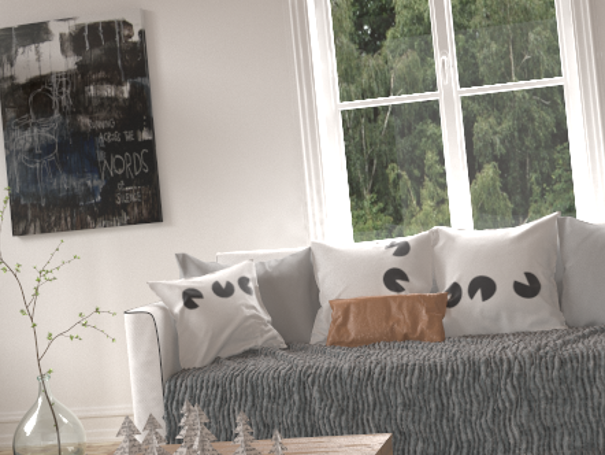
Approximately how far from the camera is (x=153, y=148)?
512cm

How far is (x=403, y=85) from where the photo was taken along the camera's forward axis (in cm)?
509

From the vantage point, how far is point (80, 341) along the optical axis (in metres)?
5.26

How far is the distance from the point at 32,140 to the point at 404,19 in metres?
1.68

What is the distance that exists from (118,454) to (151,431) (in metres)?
0.18

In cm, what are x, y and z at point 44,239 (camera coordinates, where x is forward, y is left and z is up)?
(528, 112, -5)

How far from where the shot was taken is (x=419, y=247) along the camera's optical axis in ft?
14.0

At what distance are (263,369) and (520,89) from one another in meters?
1.80

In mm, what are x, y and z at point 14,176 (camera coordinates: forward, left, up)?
(5259, 1248, 223)

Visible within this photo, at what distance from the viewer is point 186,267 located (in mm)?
4275

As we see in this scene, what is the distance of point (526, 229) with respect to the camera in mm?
4149

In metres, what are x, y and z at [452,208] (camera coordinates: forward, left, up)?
(5.04, -0.62, 0.08)

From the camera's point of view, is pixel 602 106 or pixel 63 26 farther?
pixel 63 26

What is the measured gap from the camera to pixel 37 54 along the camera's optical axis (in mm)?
5211

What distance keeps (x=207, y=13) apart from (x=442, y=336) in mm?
1854

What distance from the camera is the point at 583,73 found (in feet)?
15.5

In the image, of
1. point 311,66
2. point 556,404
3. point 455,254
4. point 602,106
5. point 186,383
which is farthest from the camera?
point 311,66

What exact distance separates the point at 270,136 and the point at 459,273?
48.7 inches

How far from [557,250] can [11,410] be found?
8.32ft

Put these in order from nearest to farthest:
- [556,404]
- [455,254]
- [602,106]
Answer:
[556,404], [455,254], [602,106]

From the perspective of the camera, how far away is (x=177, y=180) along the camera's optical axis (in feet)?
16.8

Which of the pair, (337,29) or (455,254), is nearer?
(455,254)
